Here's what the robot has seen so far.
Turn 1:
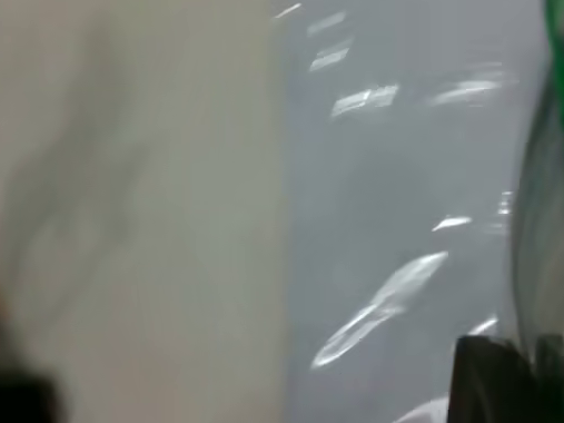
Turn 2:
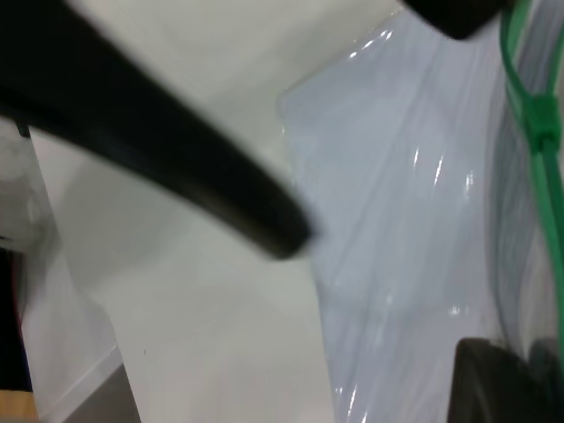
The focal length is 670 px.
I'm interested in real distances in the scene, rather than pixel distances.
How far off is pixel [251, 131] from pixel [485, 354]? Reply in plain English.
They're about 321 millimetres apart.
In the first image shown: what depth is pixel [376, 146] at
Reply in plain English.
I'd estimate 262 millimetres.
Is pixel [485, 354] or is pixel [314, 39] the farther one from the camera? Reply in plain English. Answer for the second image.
It's pixel [314, 39].
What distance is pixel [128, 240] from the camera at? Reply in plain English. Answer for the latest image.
It's 481 millimetres away.
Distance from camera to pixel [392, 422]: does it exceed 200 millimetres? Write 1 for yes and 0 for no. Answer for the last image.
1
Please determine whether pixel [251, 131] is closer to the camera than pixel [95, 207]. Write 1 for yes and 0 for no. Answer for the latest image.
1
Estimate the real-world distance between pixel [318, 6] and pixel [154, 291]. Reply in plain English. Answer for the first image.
About 184 millimetres, straight-line.
